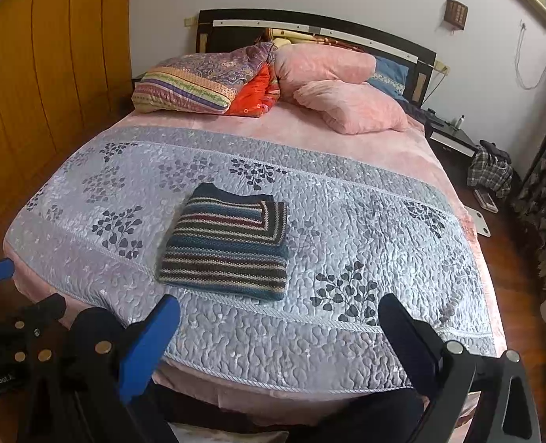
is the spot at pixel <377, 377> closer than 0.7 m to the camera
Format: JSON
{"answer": true}

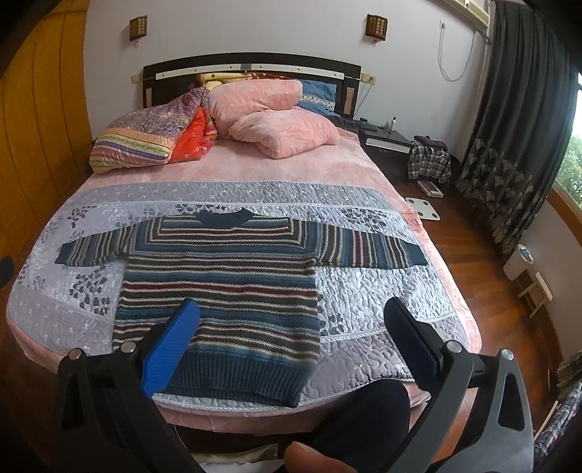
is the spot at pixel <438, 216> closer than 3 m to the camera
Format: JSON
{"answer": true}

